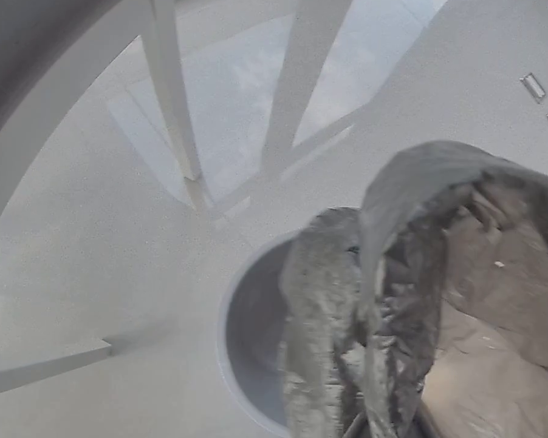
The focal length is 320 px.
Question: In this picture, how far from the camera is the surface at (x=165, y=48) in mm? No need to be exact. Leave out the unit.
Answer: 295

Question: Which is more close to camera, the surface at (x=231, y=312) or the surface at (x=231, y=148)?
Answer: surface at (x=231, y=312)

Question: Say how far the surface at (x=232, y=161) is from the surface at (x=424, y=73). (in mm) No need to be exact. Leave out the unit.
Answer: 563

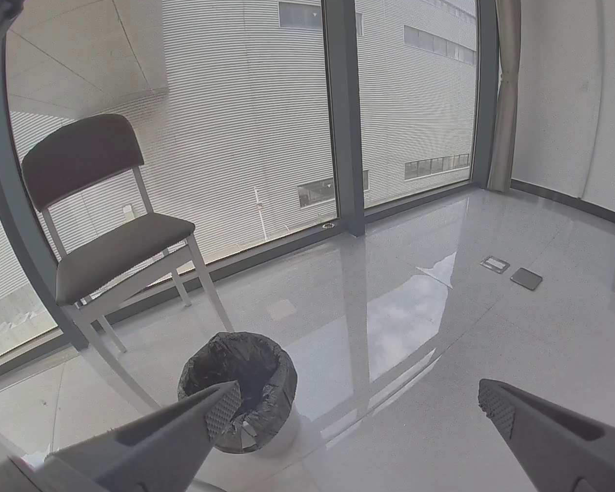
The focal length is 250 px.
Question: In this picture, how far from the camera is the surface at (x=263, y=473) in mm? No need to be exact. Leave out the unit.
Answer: 463

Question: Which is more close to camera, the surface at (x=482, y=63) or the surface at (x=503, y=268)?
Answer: surface at (x=503, y=268)

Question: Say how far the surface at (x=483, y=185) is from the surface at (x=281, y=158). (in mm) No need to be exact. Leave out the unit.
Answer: 1832

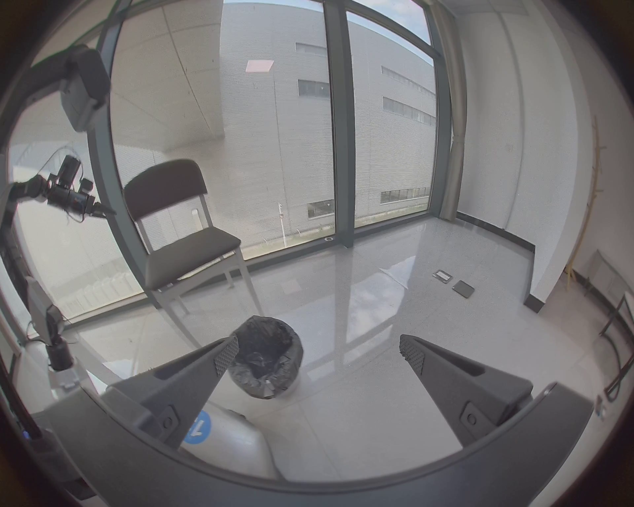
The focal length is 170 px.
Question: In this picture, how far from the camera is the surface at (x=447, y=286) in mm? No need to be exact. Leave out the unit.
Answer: 906

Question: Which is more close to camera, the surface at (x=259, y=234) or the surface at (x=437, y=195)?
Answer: surface at (x=259, y=234)

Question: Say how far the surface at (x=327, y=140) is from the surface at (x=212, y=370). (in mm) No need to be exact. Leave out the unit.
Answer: 1347

